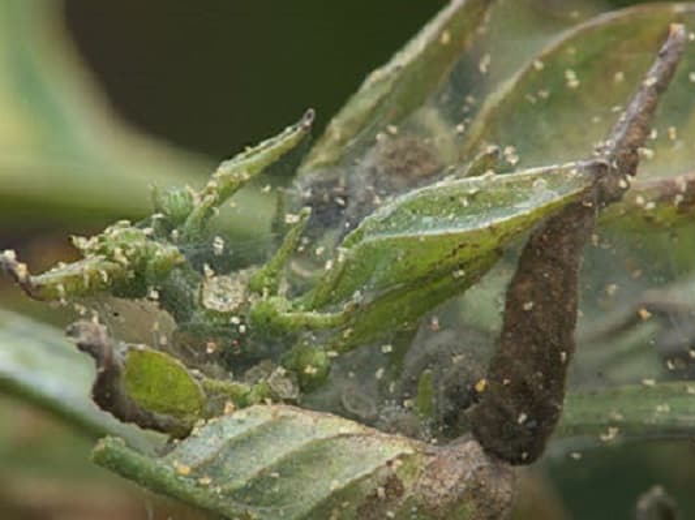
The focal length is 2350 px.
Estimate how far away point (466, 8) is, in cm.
11.5
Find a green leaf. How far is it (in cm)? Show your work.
Pixel: (446, 230)
Opposite edges: (308, 303), (587, 172)
Size in pixels = sqrt((587 - 308)^2 + (303 - 172)^2) = 308 px
Real size ≈ 1.2 cm
Depth = focal length * real size / size in pixels = 2350 * 1.2 / 308 = 9.2 cm
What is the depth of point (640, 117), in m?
0.101
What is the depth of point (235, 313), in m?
0.097
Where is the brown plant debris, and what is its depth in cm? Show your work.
Pixel: (556, 287)
Opposite edges: (493, 451), (673, 25)
Size in pixels = sqrt((673 - 493)^2 + (451 - 25)^2) = 462 px
Real size ≈ 1.9 cm
Depth = focal length * real size / size in pixels = 2350 * 1.9 / 462 = 9.7 cm
